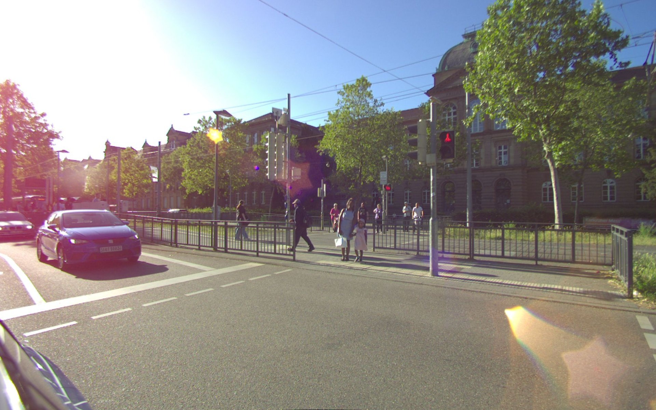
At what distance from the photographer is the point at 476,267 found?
7969 mm

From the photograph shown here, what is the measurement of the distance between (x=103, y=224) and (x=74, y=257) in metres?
2.78

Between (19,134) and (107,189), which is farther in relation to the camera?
(107,189)

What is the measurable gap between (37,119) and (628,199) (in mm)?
63188

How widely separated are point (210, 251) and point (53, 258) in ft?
13.7

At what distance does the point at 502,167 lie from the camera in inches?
1764

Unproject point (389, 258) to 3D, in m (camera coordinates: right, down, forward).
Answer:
(1.85, 1.48, 9.45)

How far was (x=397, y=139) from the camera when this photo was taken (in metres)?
32.8

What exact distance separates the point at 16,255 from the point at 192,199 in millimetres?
64458

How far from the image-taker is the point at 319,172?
5193cm

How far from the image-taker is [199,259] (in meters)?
10.0

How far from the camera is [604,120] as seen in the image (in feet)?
70.3

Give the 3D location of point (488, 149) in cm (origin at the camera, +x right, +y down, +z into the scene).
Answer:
(2217, -703, 4558)

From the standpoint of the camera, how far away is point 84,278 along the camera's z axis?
24.5 feet

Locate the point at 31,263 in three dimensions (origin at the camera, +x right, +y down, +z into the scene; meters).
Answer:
(-8.43, 1.69, 9.87)

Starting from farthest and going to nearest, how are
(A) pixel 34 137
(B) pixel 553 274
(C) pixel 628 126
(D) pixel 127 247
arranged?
(A) pixel 34 137, (C) pixel 628 126, (D) pixel 127 247, (B) pixel 553 274

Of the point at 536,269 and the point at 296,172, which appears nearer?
the point at 536,269

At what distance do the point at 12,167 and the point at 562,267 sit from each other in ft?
123

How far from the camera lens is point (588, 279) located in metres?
6.46

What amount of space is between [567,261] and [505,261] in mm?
1783

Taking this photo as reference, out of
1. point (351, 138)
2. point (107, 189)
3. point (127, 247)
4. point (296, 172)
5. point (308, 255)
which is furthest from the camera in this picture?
point (107, 189)

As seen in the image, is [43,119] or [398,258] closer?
[398,258]

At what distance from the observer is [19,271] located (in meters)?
8.50
